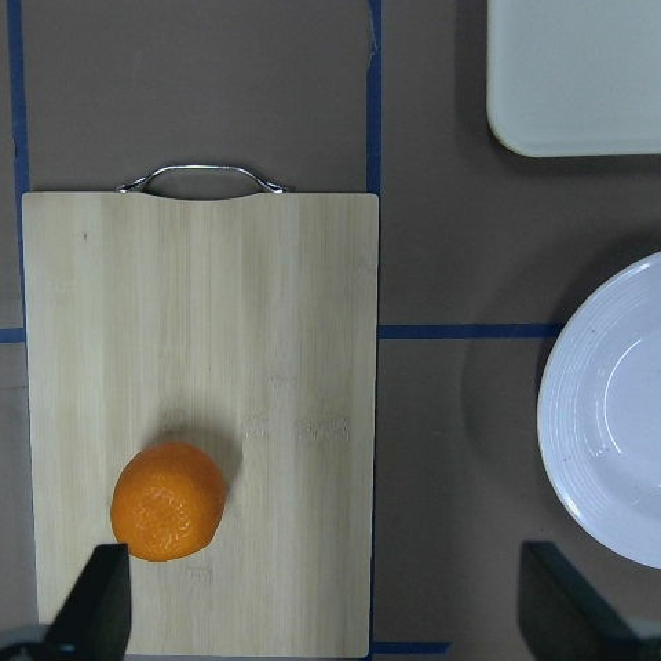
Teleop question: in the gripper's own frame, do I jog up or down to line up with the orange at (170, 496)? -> down
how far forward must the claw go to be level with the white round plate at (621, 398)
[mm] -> 280
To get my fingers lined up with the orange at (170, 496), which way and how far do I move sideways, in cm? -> 7.3 to the left
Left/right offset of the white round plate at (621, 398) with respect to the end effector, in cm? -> 23.2 to the right
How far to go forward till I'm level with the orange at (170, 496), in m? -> 0.221
